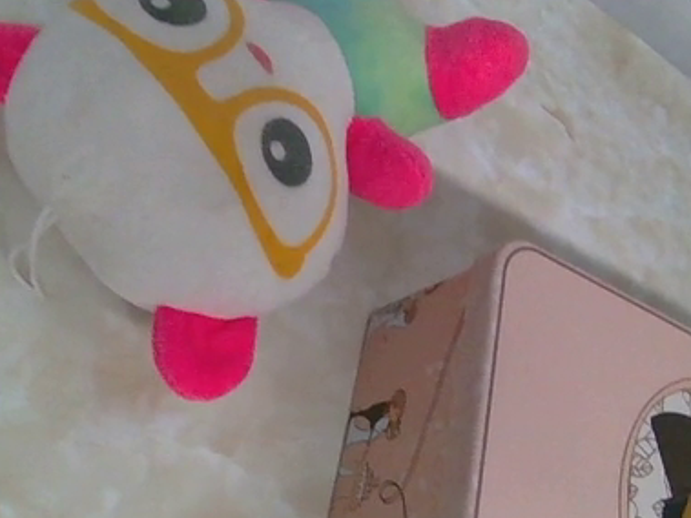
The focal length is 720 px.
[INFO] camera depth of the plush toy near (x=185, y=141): 20.3 cm
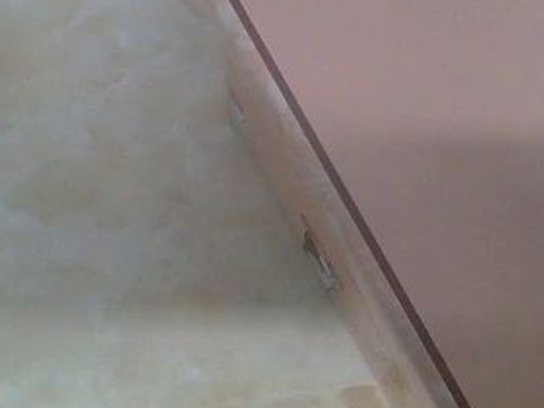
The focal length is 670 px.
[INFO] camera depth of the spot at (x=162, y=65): 19.3 cm
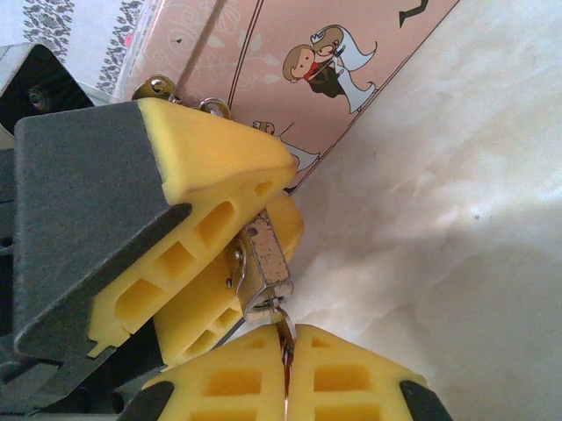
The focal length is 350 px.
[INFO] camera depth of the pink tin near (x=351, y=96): 13.9 cm
